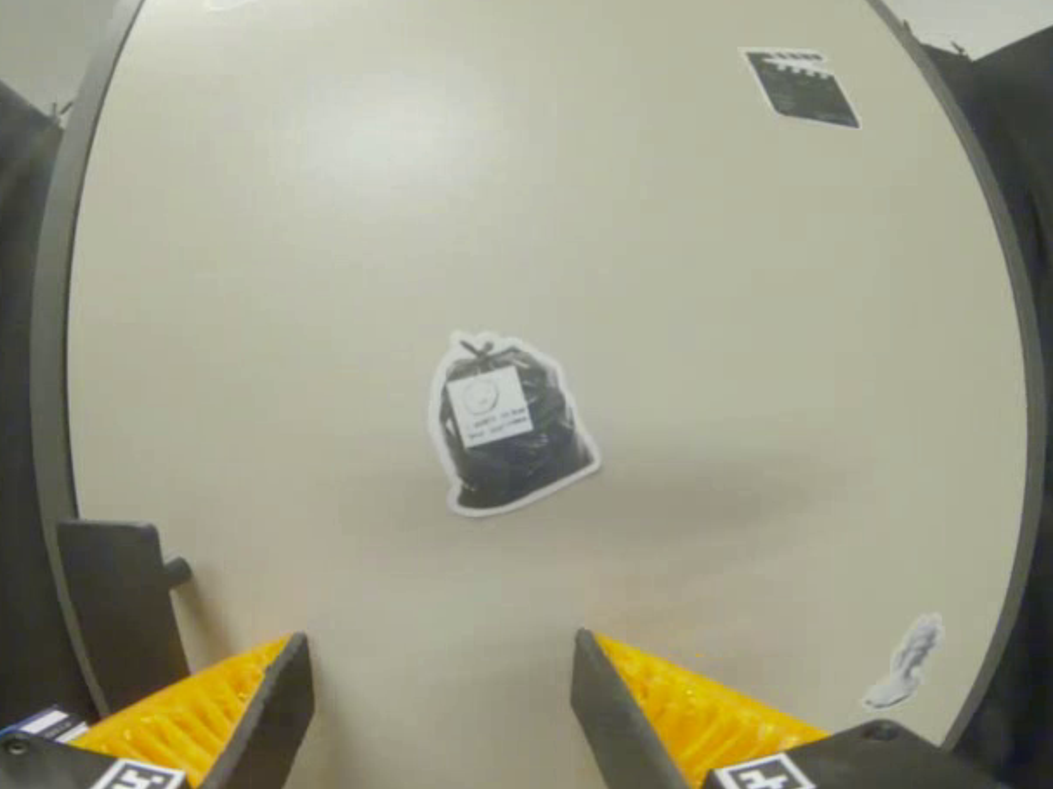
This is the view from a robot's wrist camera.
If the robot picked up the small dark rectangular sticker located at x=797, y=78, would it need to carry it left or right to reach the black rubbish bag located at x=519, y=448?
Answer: Left
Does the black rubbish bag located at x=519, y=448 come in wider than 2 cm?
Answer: Yes
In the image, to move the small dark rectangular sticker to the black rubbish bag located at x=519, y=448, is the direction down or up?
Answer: Down
